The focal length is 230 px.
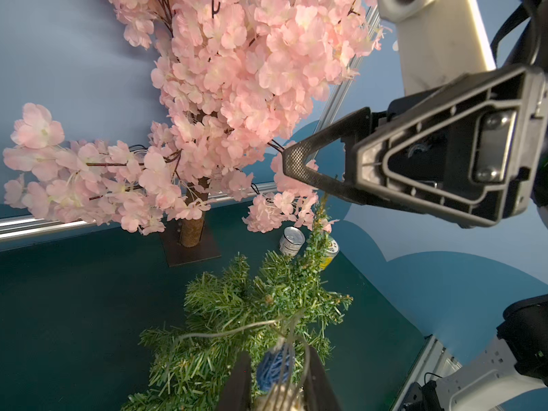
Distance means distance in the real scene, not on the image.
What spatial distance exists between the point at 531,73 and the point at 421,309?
32.96 inches

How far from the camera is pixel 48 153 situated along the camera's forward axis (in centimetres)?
25.5

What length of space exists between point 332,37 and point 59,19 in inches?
15.68

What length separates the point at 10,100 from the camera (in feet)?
1.223

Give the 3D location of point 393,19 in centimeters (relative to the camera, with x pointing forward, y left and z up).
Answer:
(14.6, -7.2, 10.5)

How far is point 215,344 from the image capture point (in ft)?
0.741

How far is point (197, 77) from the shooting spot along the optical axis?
0.357 m

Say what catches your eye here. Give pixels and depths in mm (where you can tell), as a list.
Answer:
- blue ball (273, 366)
- tall pink blossom tree (227, 88): 363 mm

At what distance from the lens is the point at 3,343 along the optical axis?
1.195 feet

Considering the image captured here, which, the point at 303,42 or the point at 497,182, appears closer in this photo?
the point at 497,182

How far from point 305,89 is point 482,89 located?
0.250 metres

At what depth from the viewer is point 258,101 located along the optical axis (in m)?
0.327

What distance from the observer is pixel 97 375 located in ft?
1.237

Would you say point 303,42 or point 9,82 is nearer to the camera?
point 303,42

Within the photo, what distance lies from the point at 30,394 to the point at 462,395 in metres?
0.707

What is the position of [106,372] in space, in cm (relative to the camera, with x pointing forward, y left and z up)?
(38.4, 29.4, -27.3)

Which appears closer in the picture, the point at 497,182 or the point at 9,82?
the point at 497,182

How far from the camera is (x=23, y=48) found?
0.352 m
